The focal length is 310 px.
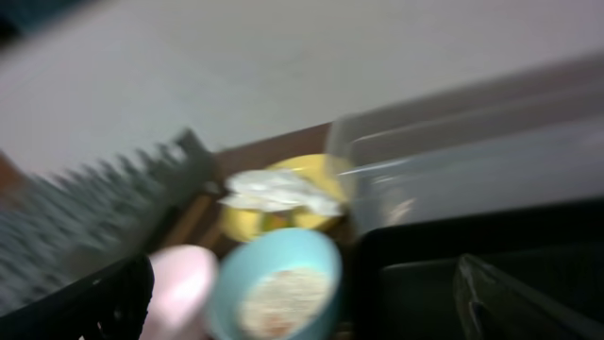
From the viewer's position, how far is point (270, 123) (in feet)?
2.144

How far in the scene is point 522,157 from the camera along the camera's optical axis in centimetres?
24.0

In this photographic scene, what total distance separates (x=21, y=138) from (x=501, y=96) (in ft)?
3.530

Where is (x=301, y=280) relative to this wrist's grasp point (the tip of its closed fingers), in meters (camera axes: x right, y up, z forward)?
(0.003, -0.073, 0.199)

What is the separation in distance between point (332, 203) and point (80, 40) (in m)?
0.653

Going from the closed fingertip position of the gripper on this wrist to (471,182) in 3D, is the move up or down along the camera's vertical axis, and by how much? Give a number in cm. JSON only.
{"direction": "up", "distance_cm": 2.2}

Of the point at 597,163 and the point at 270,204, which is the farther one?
the point at 270,204

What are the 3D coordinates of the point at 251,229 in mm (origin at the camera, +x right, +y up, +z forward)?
(-62, -80, 400)

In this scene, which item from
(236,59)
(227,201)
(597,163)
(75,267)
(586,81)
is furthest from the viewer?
(236,59)

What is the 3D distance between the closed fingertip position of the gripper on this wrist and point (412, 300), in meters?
0.194

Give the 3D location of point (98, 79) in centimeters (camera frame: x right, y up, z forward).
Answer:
(-44.6, 19.7, 67.5)

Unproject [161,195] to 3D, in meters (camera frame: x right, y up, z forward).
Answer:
(-0.223, -0.043, 0.496)

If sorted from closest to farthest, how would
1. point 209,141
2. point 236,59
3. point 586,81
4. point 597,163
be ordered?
point 597,163 → point 586,81 → point 236,59 → point 209,141

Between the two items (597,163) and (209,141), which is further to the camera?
(209,141)

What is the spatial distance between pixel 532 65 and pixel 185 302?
2.074 feet

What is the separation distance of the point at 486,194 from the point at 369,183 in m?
0.100

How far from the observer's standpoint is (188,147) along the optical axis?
0.579 metres

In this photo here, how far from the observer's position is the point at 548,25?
47.4 cm

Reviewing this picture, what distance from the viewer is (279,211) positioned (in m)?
0.376

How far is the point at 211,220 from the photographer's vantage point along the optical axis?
18.29 inches

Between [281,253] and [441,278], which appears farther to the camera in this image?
[281,253]

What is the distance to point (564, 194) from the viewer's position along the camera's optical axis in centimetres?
24.5

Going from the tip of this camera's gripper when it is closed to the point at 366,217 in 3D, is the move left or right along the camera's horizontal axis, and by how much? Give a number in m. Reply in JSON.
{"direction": "right", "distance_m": 0.065}

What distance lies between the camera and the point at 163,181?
0.507m

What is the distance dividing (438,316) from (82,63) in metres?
0.798

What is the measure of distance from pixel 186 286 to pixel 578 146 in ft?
1.282

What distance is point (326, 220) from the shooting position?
0.355m
